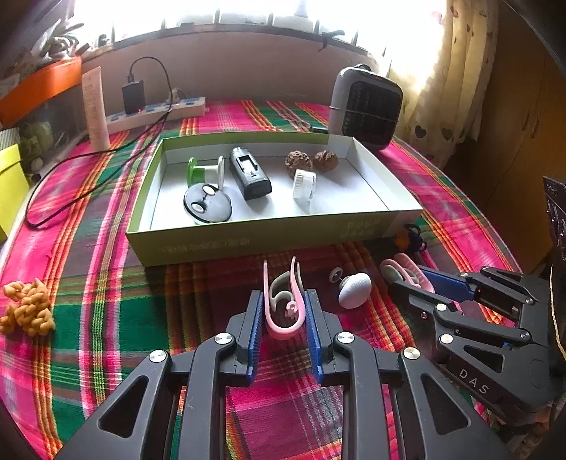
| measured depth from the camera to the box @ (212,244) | 130 millimeters |
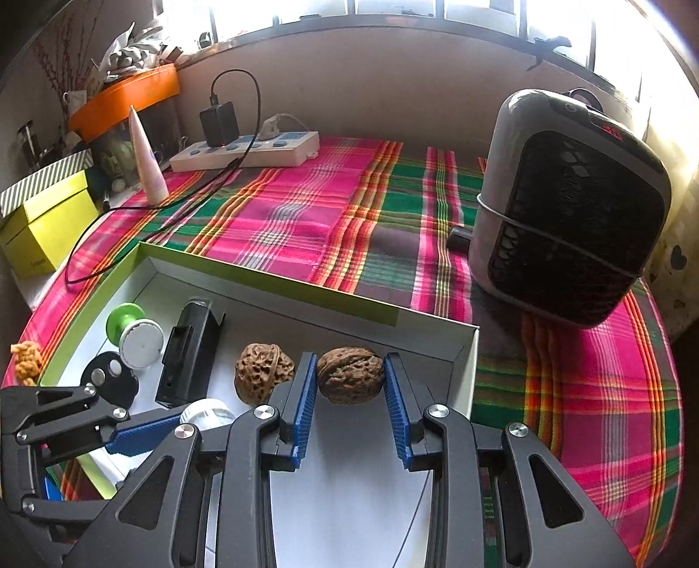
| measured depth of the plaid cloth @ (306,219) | 218 millimeters |
